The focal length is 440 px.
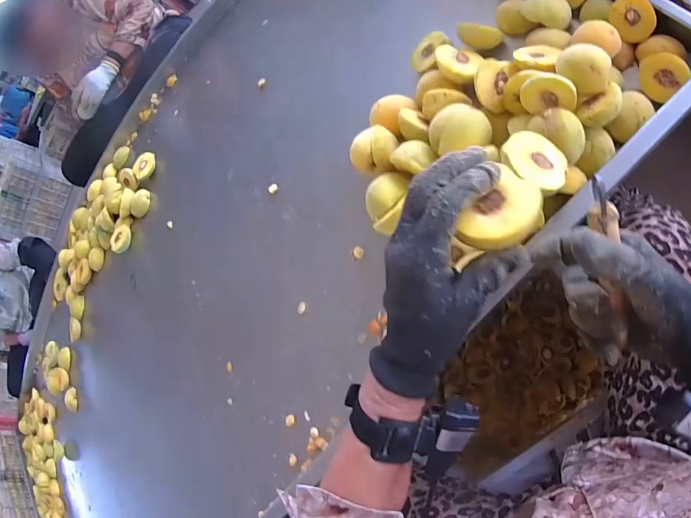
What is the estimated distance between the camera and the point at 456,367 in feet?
2.410

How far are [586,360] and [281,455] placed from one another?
19.47 inches

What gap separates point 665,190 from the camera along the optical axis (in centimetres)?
72.9

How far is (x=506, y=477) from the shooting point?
1.693ft

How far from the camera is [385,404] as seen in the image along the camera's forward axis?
30.4 centimetres

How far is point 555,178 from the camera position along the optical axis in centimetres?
36.7

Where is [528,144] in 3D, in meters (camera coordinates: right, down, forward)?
(0.163, -0.110, 0.375)

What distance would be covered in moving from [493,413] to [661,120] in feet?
1.714

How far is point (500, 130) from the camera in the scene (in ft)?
1.587

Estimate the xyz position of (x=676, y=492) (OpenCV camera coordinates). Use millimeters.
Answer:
(191, 143, 183)

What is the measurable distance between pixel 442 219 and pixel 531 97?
23.2cm

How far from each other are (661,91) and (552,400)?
0.498 meters

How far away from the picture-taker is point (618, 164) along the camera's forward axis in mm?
365

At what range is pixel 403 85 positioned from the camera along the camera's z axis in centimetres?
65.7

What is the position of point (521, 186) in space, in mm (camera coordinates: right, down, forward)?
(120, -52, 288)

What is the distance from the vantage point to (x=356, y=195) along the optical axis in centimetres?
61.4

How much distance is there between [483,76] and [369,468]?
422 mm

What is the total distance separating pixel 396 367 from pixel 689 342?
8.29 inches
